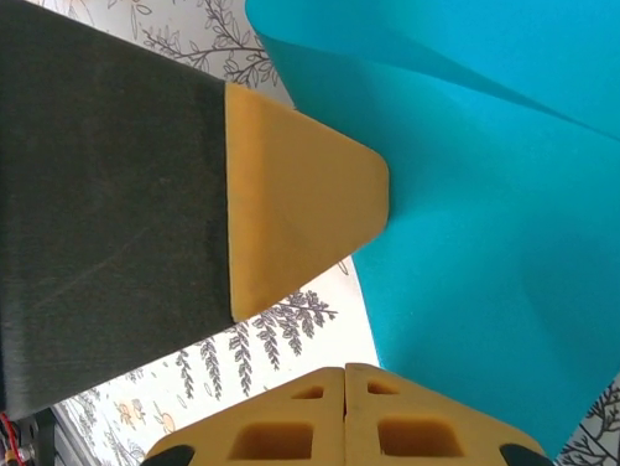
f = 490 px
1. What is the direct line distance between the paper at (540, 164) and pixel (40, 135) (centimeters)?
7.4cm
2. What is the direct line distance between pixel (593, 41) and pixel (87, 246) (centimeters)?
7.8cm
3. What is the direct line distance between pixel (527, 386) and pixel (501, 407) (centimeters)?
0.7cm
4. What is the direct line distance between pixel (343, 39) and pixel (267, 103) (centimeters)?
3.6cm
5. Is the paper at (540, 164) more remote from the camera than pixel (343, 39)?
No
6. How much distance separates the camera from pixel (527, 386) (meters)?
0.085m
